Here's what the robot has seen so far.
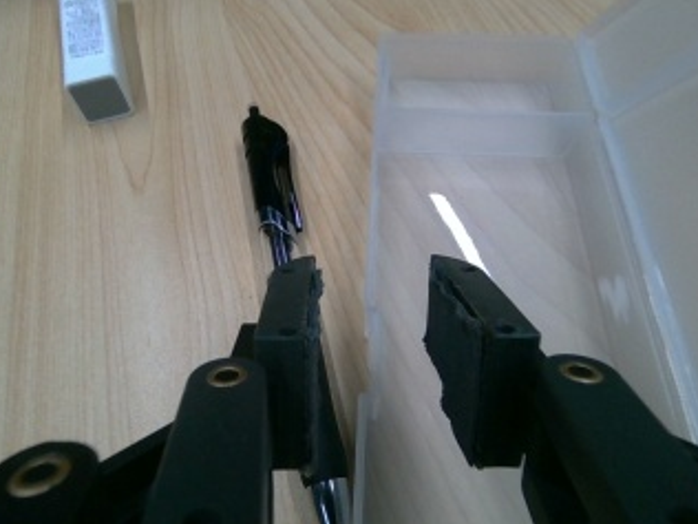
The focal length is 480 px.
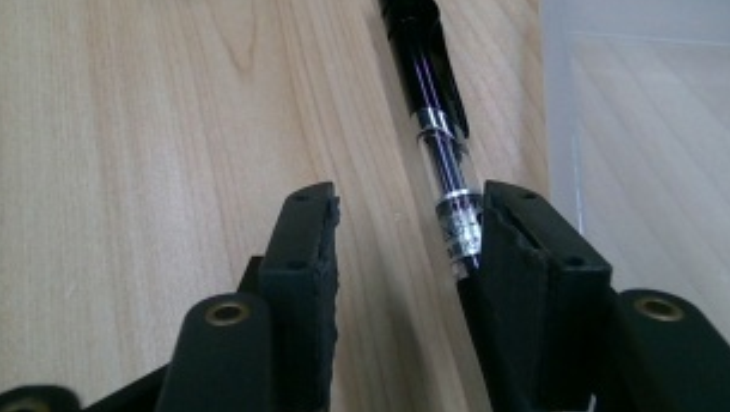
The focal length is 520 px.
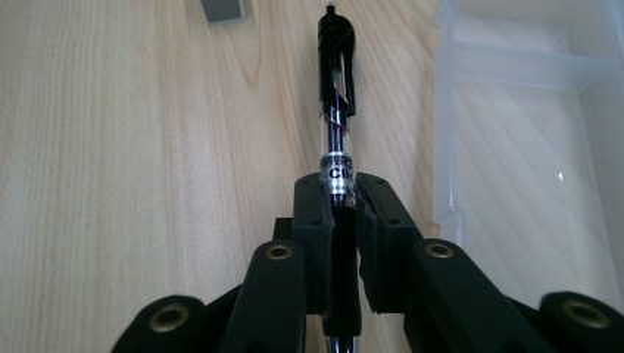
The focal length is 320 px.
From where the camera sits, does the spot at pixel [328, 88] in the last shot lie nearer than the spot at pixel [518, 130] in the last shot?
Yes.
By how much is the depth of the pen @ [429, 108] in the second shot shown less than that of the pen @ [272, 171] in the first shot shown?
3.3 centimetres.
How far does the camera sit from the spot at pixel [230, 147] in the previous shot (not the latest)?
13.5 centimetres.
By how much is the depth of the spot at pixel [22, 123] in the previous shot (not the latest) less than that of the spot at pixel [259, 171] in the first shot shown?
2.6 centimetres.
